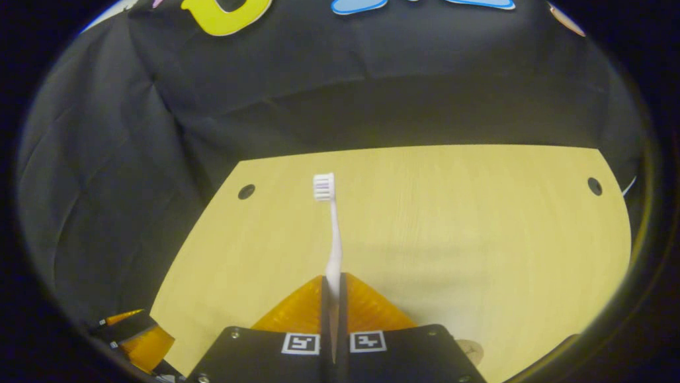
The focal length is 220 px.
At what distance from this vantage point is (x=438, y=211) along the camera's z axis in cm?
32.5

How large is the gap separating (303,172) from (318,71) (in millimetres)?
294

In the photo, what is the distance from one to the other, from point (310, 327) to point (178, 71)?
3.179 feet

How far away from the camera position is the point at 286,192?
48.9 centimetres

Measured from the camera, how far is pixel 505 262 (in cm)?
21.7

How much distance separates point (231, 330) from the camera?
63 mm

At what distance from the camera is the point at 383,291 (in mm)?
248

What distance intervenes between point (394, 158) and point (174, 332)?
0.660m

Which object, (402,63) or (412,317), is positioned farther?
(402,63)

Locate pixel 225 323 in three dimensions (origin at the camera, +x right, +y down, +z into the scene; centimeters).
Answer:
(-18.8, 24.6, 26.1)

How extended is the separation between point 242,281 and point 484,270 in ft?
1.257

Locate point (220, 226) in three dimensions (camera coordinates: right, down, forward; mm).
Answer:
(-293, 93, 473)

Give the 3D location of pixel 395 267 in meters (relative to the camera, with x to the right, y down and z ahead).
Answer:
(0.077, 0.115, 0.273)

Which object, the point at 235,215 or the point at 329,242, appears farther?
the point at 235,215

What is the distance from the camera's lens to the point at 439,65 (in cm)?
35.5

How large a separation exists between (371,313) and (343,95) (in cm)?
52.1

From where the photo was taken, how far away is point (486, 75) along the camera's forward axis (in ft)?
1.068

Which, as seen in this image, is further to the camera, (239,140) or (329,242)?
(239,140)

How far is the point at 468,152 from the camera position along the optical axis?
410mm

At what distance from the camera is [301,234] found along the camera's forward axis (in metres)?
0.373

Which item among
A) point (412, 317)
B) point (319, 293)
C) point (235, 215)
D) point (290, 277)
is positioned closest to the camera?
point (319, 293)

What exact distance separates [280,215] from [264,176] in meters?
0.207

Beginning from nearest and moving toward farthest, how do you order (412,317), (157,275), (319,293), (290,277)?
1. (319,293)
2. (412,317)
3. (290,277)
4. (157,275)
